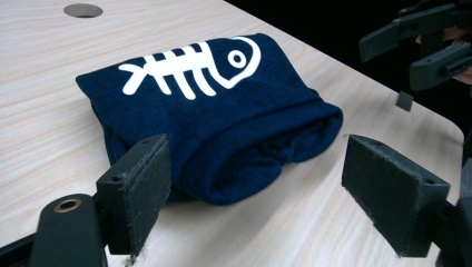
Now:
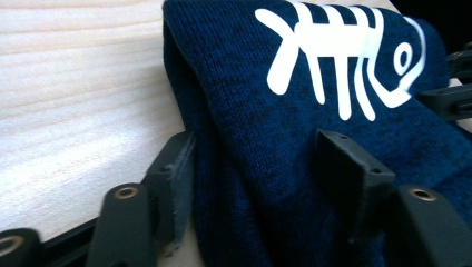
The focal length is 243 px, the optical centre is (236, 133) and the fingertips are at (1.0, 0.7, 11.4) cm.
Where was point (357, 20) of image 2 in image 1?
[185, 52]
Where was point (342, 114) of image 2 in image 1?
[188, 97]
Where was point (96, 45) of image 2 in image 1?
[57, 108]
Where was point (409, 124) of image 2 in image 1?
[239, 93]
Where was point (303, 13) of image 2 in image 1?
[149, 59]
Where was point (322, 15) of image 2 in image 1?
[161, 56]
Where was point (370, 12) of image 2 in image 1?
[196, 45]
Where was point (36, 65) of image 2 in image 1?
[27, 125]
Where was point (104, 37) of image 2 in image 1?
[61, 104]
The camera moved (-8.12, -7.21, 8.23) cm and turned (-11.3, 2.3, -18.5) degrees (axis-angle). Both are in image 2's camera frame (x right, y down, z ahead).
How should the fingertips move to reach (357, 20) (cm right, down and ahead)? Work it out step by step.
Match in image 1: (185, 52)
Lens distortion: small
With the camera's turn undone = (185, 52) rotated by (11.3, -2.3, 18.5) degrees = (209, -21)
Shift in x = 209 - 357 = -148 px
Pixels from centre = 209 - 236 = -27 px
Depth = (focal length · move right - pixels from centre · move ahead) / shift = (243 · (-8.12) - (-27) · 8.23) / (-148) = (-1973.16 - (-222.21)) / (-148) = -1750.95 / (-148) = 11.8 cm
Right of the camera ≈ 6.0 cm
Down from the camera ≈ -5.6 cm
Offset = (right, down, depth) - fingertips = (6.0, -5.6, 11.8) - (1.0, 0.7, 11.4) = (5.0, -6.3, 0.4) cm
Between the fingers? no
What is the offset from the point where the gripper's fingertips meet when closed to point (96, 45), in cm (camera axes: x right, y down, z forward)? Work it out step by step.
Match in image 1: (57, 108)
Lens distortion: small
With the camera's turn undone = (57, 108) rotated by (11.3, -2.3, 18.5) degrees = (56, -7)
Shift in y = -7 - 45 = -52 px
Pixels from centre = -7 - 133 = -140 px
Depth = (focal length · move down - pixels from centre · move ahead) / shift = (243 · (-7.21) - (-140) · 8.23) / (-52) = (-1752.03 - (-1152.2)) / (-52) = -599.83 / (-52) = 11.5 cm
Right of the camera ≈ -6.7 cm
Down from the camera ≈ -4.3 cm
Offset = (right, down, depth) - fingertips = (-6.7, -4.3, 11.5) - (1.0, 0.7, 11.4) = (-7.7, -5.0, 0.1) cm
Between the fingers? no
